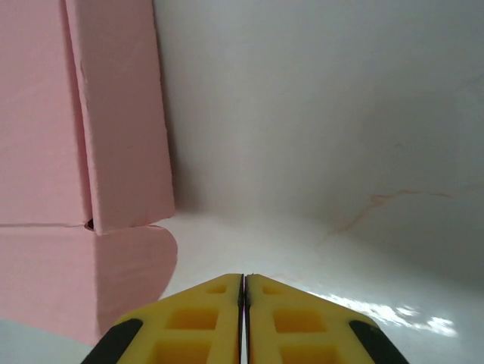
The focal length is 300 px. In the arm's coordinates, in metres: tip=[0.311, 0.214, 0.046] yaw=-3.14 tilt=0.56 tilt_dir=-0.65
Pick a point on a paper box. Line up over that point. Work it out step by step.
Paper box: pixel (45, 152)
Where the gripper would land: (278, 254)
Gap right in the picture ~ -0.073 m
Gap up in the picture ~ 0.042 m
Picture right, in the arm's axes = (cos(yaw), sin(yaw)) = (cos(-3.14), sin(-3.14)) = (-1.000, -0.002)
Picture up, in the arm's axes = (-sin(yaw), cos(yaw)) = (0.002, -1.000)
Move = gap right * picture right + gap up * picture up = -0.073 * (-1.000, -0.002) + 0.042 * (0.002, -1.000) = (0.073, -0.042) m
New position = tip + move = (0.311, 0.214) + (0.073, -0.042) = (0.384, 0.172) m
Distance to move = sqrt(0.073**2 + (-0.042)**2) = 0.084 m
Already lined up (within 0.02 m)? 0.084 >= 0.02, so no
